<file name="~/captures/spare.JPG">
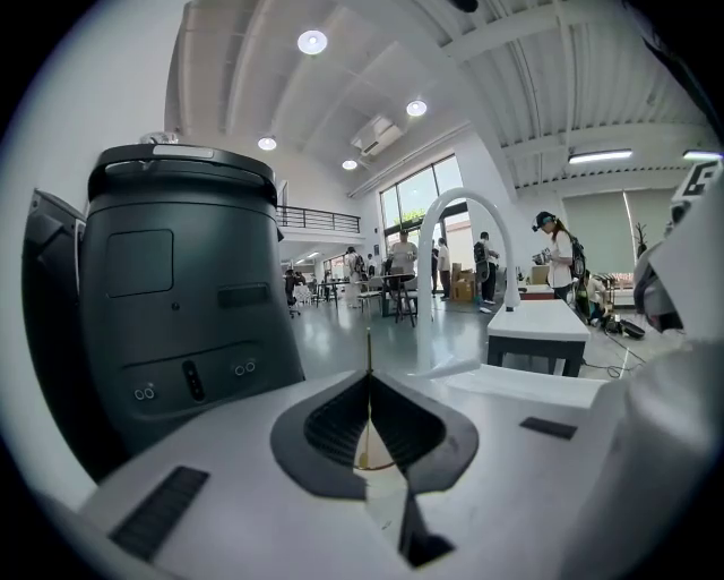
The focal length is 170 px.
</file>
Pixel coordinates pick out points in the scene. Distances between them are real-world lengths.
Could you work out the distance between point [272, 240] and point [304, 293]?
15.2 ft
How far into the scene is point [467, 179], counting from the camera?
11.5 ft
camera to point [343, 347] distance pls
6.4 ft
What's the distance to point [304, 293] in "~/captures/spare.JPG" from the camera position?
15.7 ft
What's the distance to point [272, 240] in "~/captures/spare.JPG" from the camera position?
1.4 ft
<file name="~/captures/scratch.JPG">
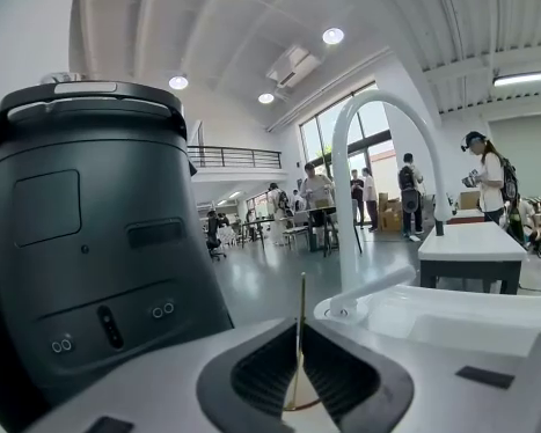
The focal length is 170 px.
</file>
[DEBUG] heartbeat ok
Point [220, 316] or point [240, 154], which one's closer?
point [220, 316]
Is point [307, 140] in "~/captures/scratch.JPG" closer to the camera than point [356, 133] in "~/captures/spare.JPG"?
no
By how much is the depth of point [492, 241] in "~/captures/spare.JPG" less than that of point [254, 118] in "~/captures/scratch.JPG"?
8.0 ft
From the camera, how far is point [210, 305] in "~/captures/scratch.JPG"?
1.3 ft
